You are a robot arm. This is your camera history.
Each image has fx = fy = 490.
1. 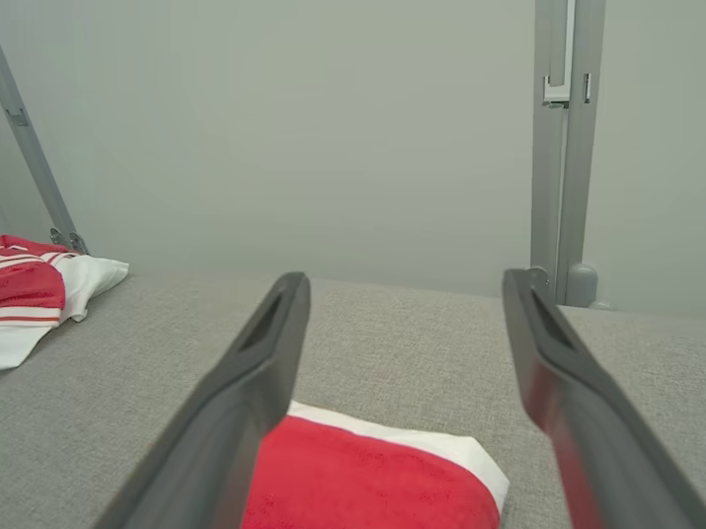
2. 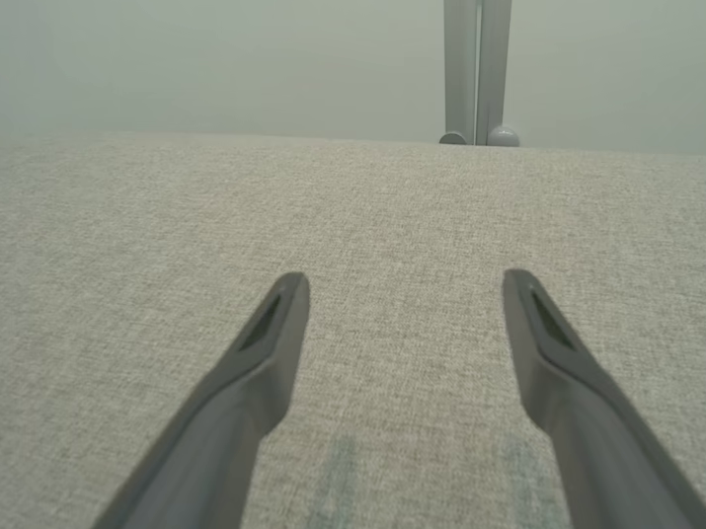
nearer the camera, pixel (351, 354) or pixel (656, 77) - pixel (351, 354)
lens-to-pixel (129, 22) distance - 58.3 cm
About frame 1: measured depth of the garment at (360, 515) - 19.3 cm
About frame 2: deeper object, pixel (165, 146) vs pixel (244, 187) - pixel (165, 146)
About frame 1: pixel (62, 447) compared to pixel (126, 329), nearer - pixel (62, 447)
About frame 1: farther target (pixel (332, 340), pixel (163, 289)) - pixel (163, 289)
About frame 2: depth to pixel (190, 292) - 19.4 cm
